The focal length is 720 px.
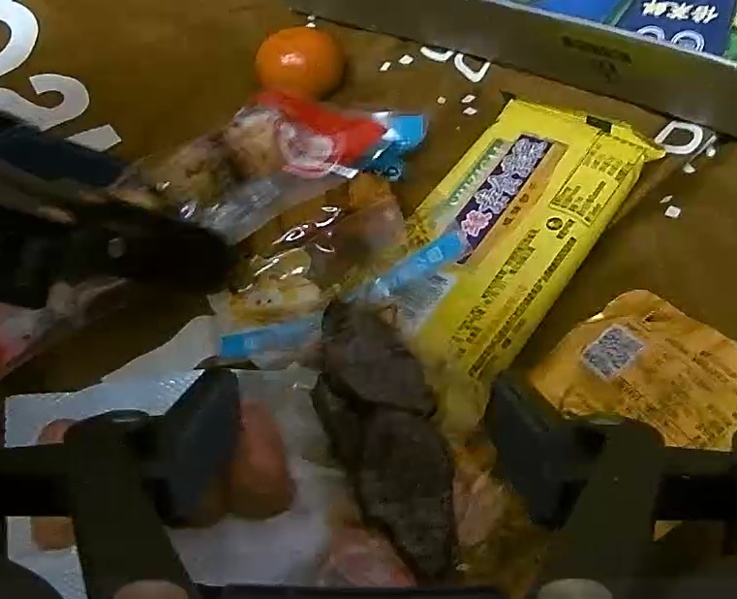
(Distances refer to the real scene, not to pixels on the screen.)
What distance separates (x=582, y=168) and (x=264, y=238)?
0.10 meters

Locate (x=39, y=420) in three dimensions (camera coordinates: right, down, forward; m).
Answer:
(-0.085, 0.033, 0.173)

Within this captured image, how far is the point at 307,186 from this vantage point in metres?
0.21

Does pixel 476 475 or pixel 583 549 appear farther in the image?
pixel 476 475

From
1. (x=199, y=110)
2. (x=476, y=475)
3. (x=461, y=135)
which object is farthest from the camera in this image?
(x=199, y=110)

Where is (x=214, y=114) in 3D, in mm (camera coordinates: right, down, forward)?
(-57, -67, 257)

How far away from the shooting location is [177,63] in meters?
0.27

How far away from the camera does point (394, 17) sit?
0.863ft

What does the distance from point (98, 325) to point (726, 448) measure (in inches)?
6.40

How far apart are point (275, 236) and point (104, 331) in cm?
5.8

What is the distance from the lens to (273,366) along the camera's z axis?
0.595ft

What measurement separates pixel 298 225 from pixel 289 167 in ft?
0.06

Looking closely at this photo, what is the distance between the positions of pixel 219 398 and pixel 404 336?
7.3 cm

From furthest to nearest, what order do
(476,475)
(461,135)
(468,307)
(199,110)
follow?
(199,110)
(461,135)
(468,307)
(476,475)

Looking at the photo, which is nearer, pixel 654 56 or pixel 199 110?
pixel 654 56

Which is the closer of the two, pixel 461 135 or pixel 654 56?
pixel 654 56

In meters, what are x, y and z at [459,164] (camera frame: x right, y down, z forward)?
(0.028, -0.041, 0.216)

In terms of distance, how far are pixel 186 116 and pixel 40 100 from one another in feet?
0.21

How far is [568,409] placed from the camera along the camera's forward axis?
160 mm

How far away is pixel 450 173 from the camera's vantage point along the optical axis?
214 millimetres

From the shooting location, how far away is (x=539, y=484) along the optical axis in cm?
9.6

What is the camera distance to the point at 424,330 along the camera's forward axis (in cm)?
18.2

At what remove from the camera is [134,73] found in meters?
0.26
